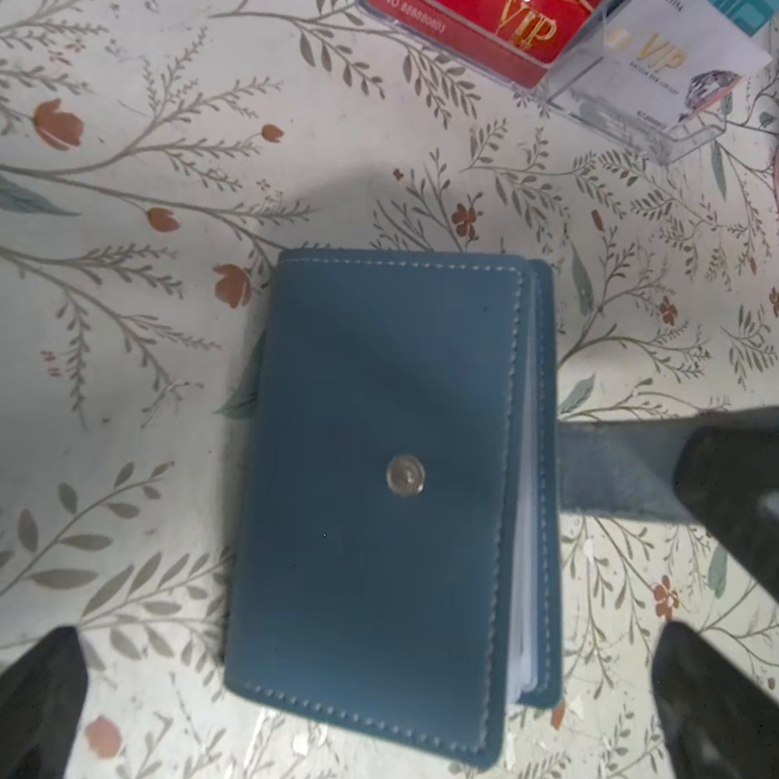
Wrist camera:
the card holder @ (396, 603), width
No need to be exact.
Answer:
8 centimetres
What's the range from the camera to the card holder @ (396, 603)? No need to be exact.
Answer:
13 centimetres
